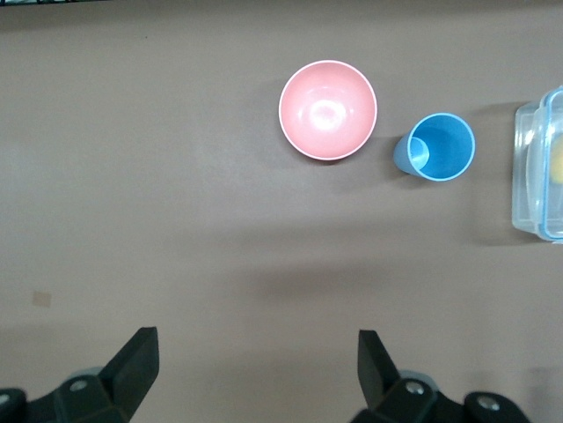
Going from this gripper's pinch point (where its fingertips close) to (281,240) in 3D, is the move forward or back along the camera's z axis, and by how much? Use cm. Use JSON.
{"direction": "forward", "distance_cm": 37.7}

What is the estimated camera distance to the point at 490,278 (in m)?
0.54

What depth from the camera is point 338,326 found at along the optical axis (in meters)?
0.55

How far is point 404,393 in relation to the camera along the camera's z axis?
101 millimetres

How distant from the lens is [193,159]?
0.53 meters

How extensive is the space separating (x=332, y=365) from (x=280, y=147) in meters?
0.36

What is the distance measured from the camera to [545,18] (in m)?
0.51

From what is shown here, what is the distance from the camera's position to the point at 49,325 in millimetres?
558

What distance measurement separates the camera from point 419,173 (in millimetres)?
430

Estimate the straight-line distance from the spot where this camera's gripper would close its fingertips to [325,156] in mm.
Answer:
364

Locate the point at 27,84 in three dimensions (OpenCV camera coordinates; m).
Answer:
(-0.400, -0.201, 0.526)

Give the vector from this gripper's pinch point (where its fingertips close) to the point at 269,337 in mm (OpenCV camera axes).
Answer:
(-12, 142, 390)

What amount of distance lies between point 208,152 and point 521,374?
62.2 centimetres

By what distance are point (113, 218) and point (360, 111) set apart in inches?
16.45

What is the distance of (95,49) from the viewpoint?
20.50 inches

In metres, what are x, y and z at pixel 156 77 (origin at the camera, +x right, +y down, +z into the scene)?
(-0.197, -0.208, 0.523)

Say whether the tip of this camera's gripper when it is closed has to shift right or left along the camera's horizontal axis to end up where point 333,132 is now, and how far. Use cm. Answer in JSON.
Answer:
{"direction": "right", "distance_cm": 8.7}

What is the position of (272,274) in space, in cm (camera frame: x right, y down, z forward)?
(-1.8, 9.8, 54.6)

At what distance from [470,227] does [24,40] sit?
75.3 centimetres

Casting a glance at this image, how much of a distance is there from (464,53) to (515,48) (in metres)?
0.08

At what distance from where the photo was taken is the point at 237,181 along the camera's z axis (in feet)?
1.75

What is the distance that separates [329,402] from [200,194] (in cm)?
40.2
